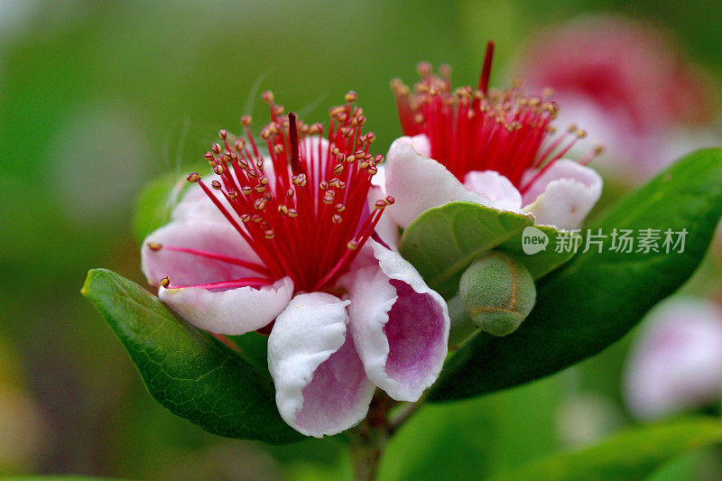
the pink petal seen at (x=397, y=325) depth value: 0.14m
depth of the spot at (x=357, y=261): 0.15m
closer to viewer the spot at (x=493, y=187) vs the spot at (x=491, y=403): the spot at (x=493, y=187)
